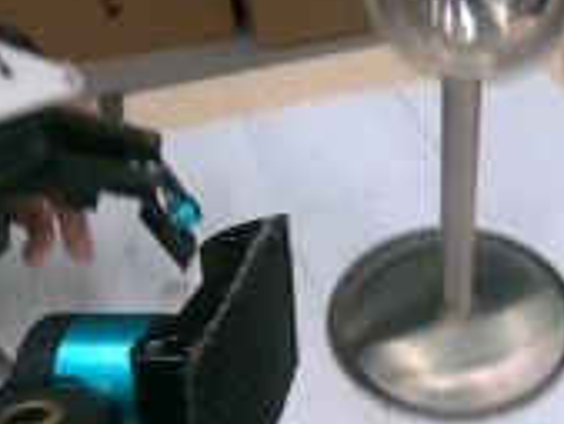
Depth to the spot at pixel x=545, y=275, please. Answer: 424mm
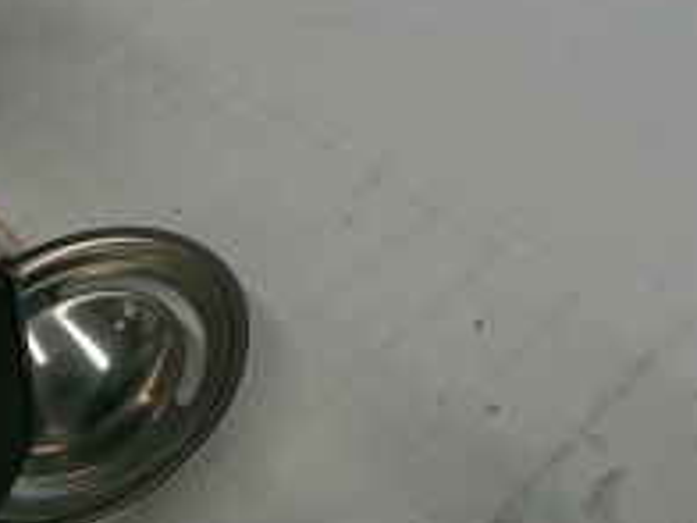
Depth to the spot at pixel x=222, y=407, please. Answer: 148mm
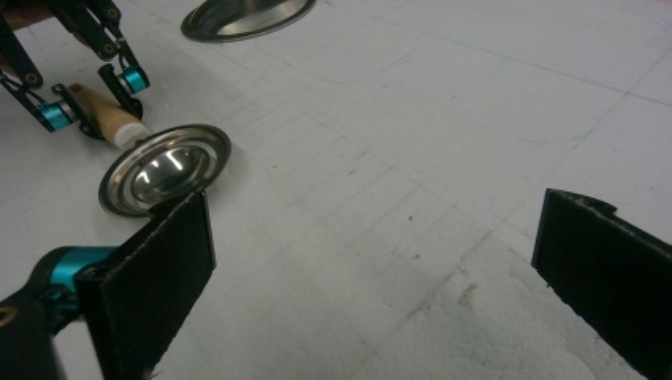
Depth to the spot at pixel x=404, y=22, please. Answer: 296mm
